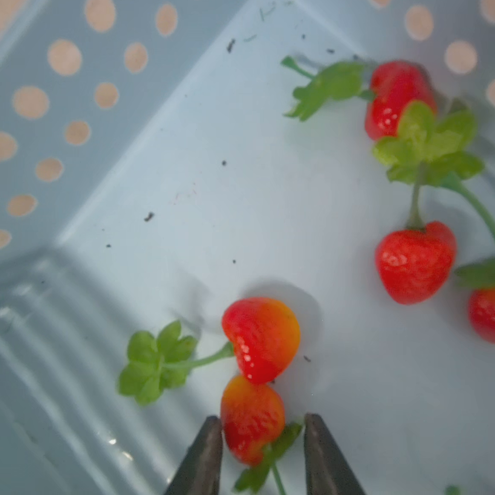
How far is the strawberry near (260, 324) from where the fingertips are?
about 2.9cm

